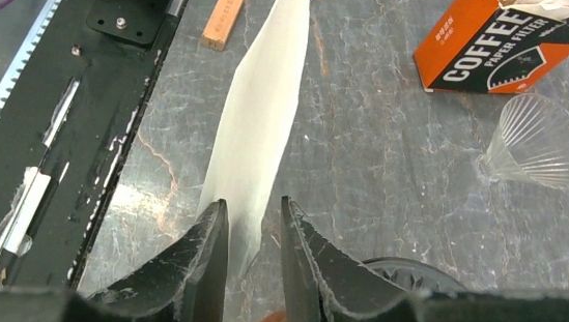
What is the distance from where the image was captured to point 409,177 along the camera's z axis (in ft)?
1.538

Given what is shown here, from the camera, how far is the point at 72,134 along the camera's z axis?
40.0 cm

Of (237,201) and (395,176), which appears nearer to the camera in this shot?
(237,201)

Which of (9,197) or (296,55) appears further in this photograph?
(9,197)

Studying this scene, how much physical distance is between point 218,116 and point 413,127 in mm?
211

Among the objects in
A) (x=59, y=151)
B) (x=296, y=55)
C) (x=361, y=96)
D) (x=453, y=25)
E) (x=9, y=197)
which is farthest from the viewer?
(x=361, y=96)

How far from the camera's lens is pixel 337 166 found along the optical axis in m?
0.454

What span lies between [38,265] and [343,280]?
0.350 m

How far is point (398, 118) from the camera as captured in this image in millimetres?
493

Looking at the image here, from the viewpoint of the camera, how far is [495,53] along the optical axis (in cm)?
46.2

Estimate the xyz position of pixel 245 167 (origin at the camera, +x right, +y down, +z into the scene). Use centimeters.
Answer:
(-1.4, 0.2, 15.4)

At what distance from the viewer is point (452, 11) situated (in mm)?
453

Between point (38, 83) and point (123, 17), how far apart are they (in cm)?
10.8

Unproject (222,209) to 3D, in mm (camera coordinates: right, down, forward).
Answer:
(-19, 14, 132)

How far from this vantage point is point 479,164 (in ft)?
1.627

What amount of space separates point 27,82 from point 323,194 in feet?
0.987

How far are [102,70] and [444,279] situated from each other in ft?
1.186

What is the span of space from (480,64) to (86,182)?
0.408 metres

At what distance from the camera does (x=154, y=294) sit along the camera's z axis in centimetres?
7.3

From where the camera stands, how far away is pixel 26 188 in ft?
1.218

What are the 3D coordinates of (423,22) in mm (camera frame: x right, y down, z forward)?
(169, -170, 556)

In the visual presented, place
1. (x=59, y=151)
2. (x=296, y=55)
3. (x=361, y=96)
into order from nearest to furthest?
1. (x=296, y=55)
2. (x=59, y=151)
3. (x=361, y=96)

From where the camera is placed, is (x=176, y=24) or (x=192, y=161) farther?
(x=176, y=24)
